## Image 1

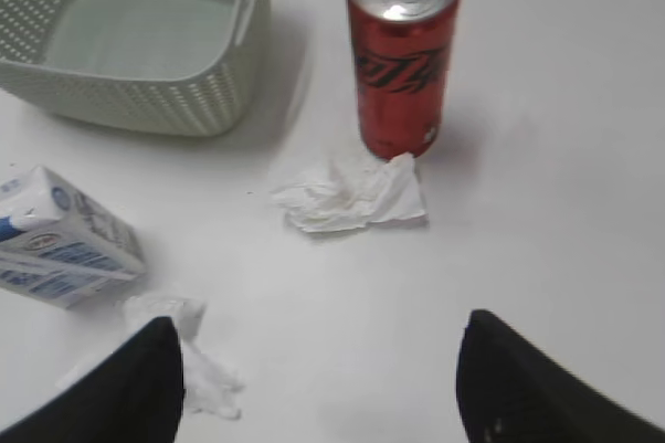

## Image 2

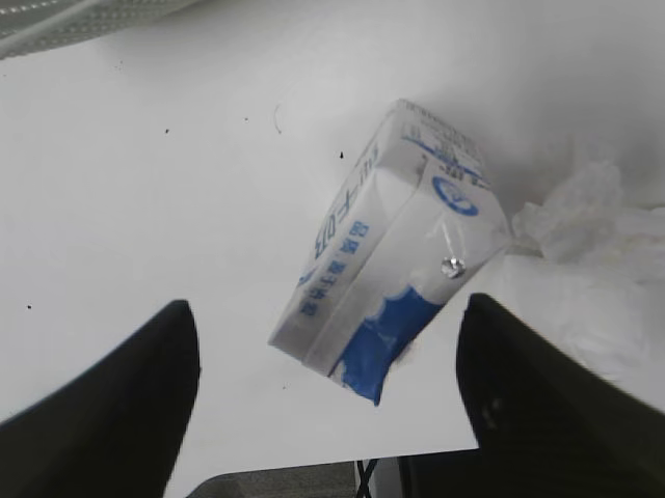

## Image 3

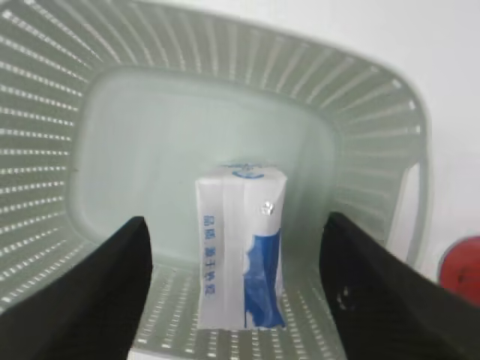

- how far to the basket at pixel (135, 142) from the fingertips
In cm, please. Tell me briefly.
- 15.1cm in a straight line.
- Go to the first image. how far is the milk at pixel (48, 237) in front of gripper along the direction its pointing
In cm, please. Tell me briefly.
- Around 17.1cm forward.
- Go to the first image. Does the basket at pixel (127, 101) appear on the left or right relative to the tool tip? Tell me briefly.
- I'd say left.
